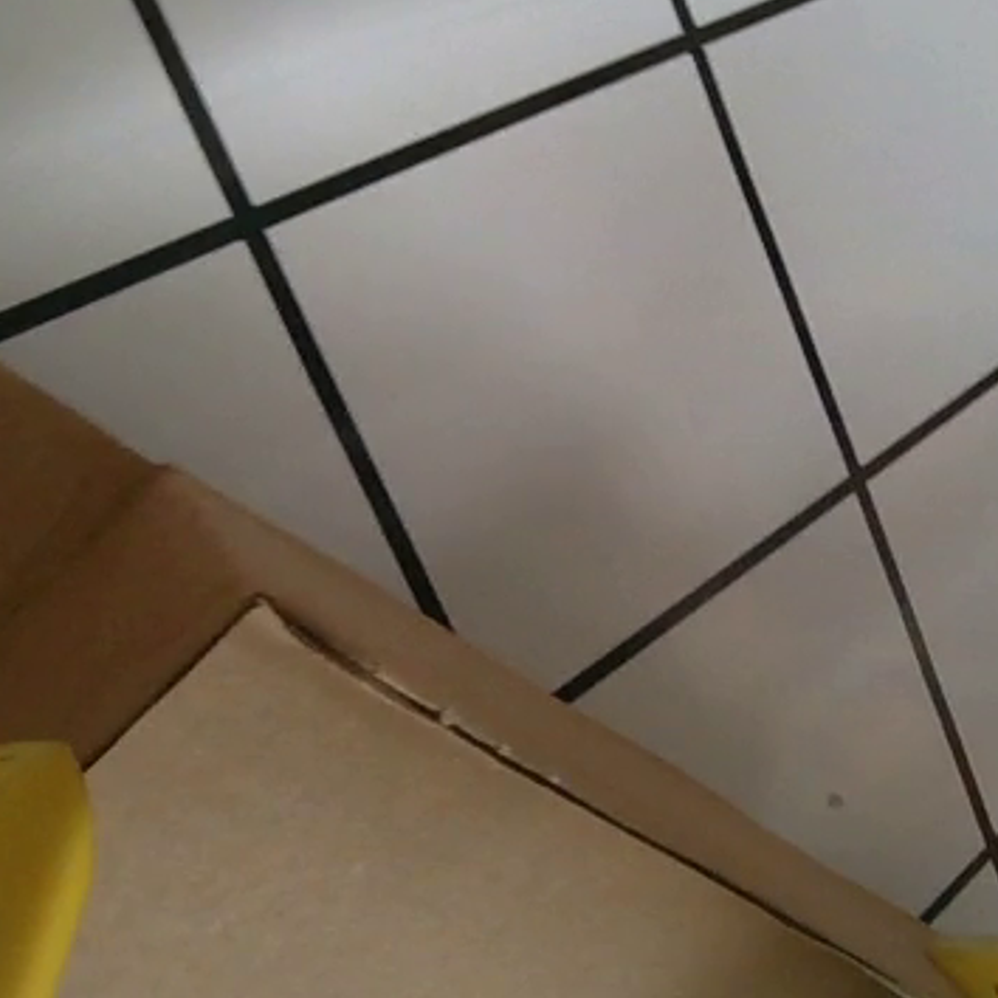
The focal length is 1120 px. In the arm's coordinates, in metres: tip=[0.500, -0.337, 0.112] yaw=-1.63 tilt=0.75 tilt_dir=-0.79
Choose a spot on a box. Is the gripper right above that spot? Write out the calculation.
Box: at (376, 852)
Spot straight below the gripper: (235, 648)
Offset right in the picture ≈ 0.024 m
Offset up in the picture ≈ -0.035 m
Picture right, in the arm's axes = (cos(yaw), sin(yaw)) = (cos(-1.63), sin(-1.63)) = (-0.059, -0.998)
Picture up, in the arm's axes = (-sin(yaw), cos(yaw)) = (0.998, -0.059)
Move = offset right × picture right + offset up × picture up = 0.024 × (-0.059, -0.998) + (-0.035) × (0.998, -0.059) = (-0.036, -0.022) m
Target = tip + move = (0.500, -0.337) + (-0.036, -0.022) = (0.464, -0.359) m
Length of the move = √((-0.036)² + (-0.022)²) = 0.042 m
Lined up (within 0.02 m)? 0.042 ≥ 0.02, so no
